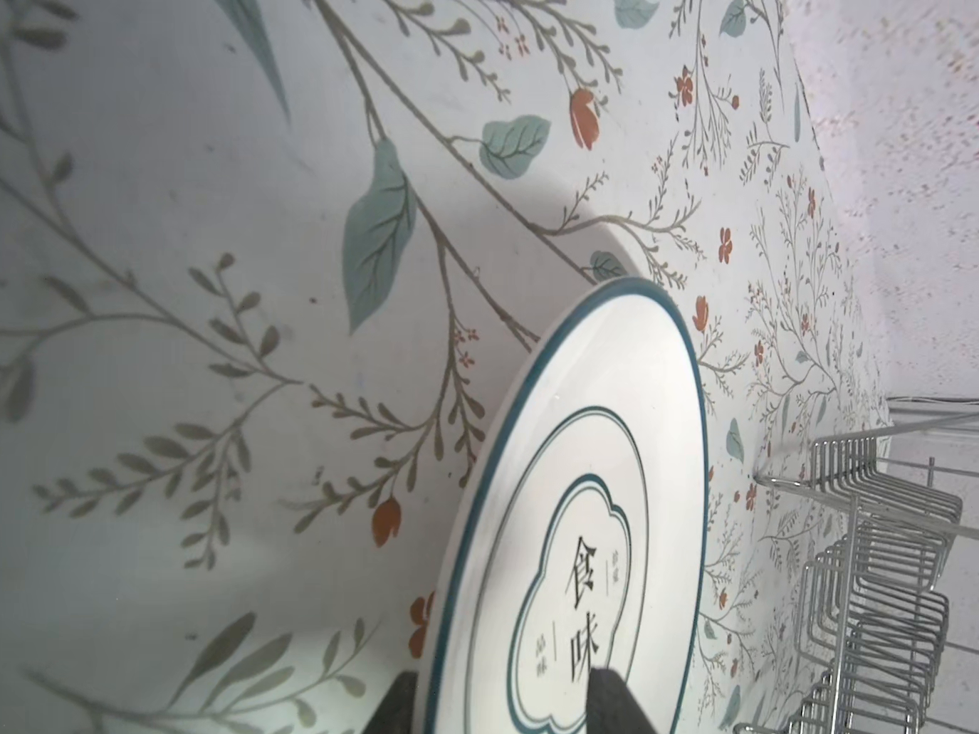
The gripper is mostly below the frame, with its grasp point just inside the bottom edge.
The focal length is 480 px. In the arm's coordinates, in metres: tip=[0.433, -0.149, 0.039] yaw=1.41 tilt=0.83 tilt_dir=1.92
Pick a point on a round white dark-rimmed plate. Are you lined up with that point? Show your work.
Round white dark-rimmed plate: pixel (570, 577)
Going straight down, the gripper lands at: (399, 626)
Offset right in the image: about 0.052 m
Offset up in the image: about 0.000 m
Image right, in the arm's axes = (cos(yaw), sin(yaw)) = (cos(1.41), sin(1.41)) = (0.160, 0.987)
Image up, in the arm's axes = (-sin(yaw), cos(yaw)) = (-0.987, 0.160)
Move = offset right * image right + offset up * image up = 0.052 * (0.160, 0.987) + 0.000 * (-0.987, 0.160) = (0.008, 0.051) m
Target = tip + move = (0.433, -0.149) + (0.008, 0.051) = (0.441, -0.098) m
Length of the move = sqrt(0.008^2 + 0.051^2) = 0.052 m
Lined up (within 0.02 m)? 0.052 >= 0.02, so no
